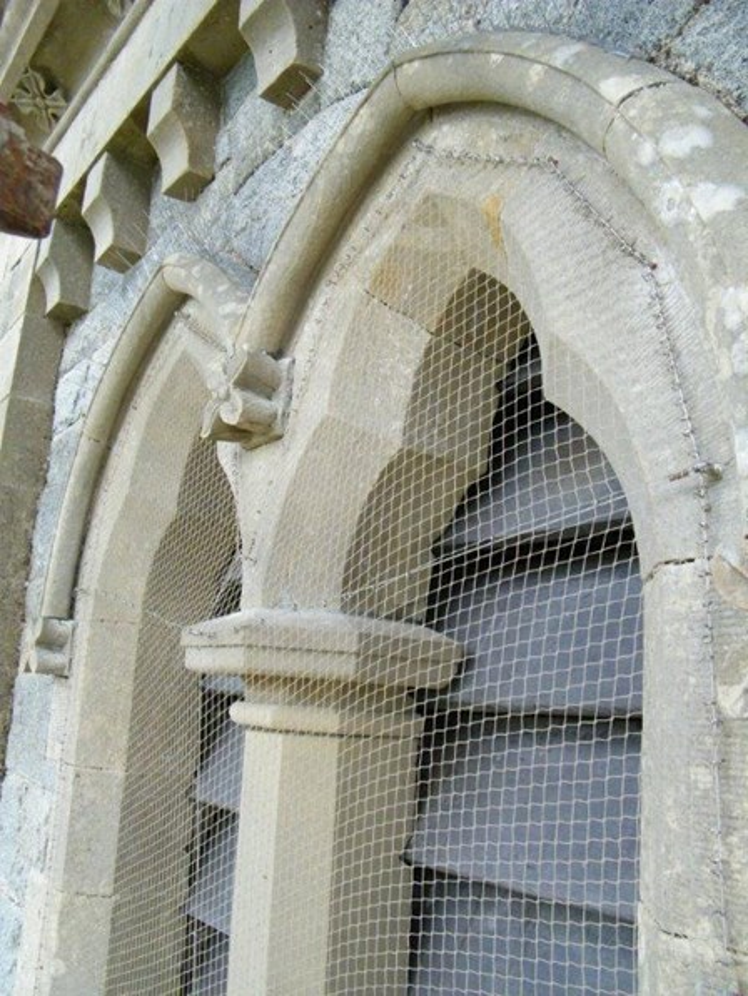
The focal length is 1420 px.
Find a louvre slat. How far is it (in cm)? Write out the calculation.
Pixel: (536, 811)
Edges: (431, 791), (636, 830)
Size in the image = √((636 - 431)² + (830 - 791)²) = 209 px
Physical size ≈ 30.9 cm
Distance from the camera = focal length × physical size / size in the image = 1420 × 30.9 / 209 = 209.9 cm
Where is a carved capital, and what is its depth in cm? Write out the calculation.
Pixel: (323, 669)
Edges: (186, 656), (449, 679)
Size in the image = √((449 - 186)² + (679 - 656)²) = 264 px
Physical size ≈ 41.6 cm
Distance from the camera = focal length × physical size / size in the image = 1420 × 41.6 / 264 = 223.8 cm
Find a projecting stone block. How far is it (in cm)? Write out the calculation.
Pixel: (184, 130)
Edges: (182, 65), (186, 199)
Size in the image = √((186 - 182)² + (199 - 65)²) = 134 px
Physical size ≈ 26.9 cm
Distance from the camera = focal length × physical size / size in the image = 1420 × 26.9 / 134 = 285.1 cm
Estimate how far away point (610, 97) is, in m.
1.76
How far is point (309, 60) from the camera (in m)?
2.45
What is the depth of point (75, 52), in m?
3.54
